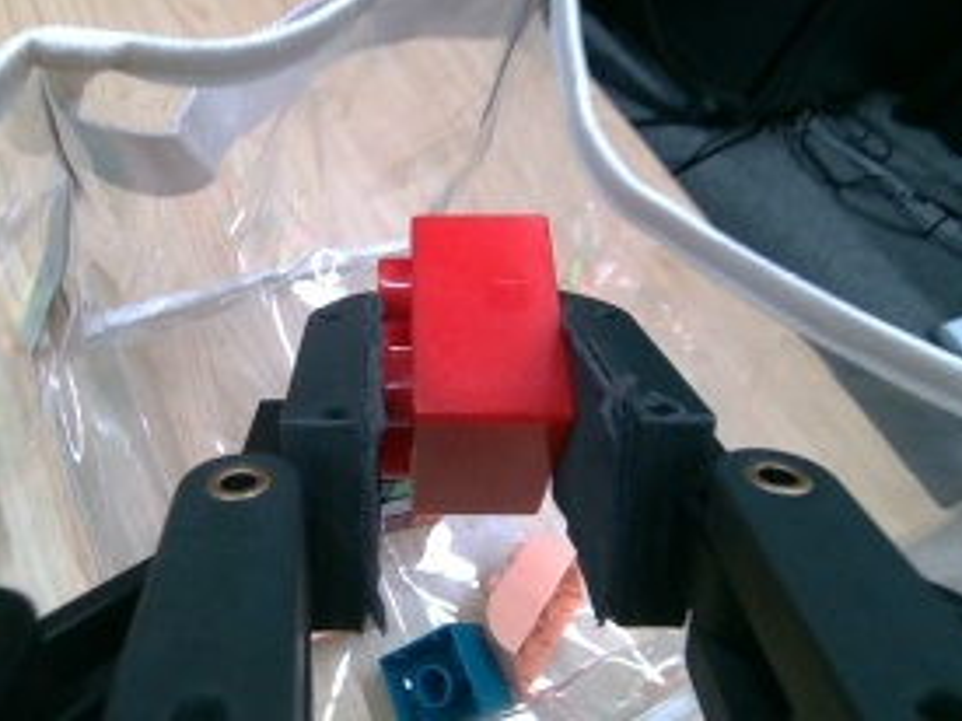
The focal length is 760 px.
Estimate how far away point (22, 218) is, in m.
0.356
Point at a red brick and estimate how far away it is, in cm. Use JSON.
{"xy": [477, 358], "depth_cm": 9.5}
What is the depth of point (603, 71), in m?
1.647
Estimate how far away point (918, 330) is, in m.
1.440
